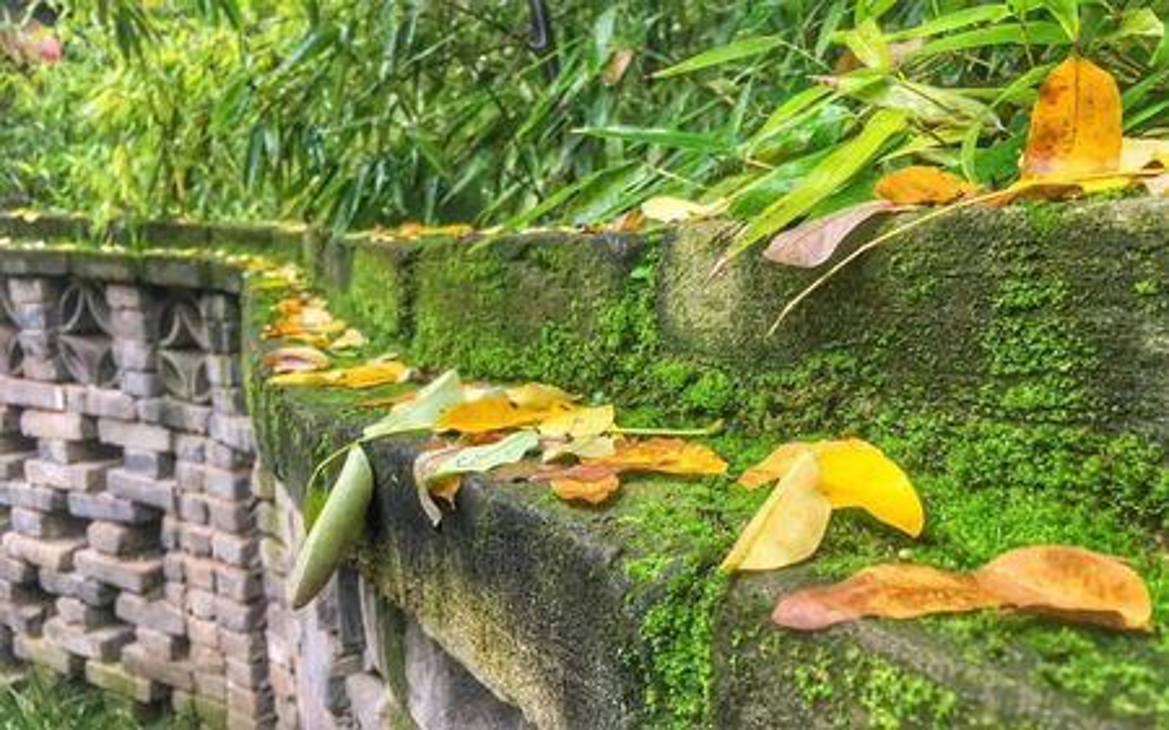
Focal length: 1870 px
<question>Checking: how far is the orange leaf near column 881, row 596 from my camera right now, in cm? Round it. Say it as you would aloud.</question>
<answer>seventy-nine centimetres</answer>
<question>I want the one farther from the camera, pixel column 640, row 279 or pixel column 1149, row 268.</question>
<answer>pixel column 640, row 279</answer>
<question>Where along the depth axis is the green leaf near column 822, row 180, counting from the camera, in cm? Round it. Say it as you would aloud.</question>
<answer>one hundred three centimetres</answer>
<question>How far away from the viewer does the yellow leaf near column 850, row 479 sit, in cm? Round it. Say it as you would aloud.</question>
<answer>ninety centimetres</answer>
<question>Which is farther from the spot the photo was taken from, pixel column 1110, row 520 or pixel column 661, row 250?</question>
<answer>pixel column 661, row 250</answer>
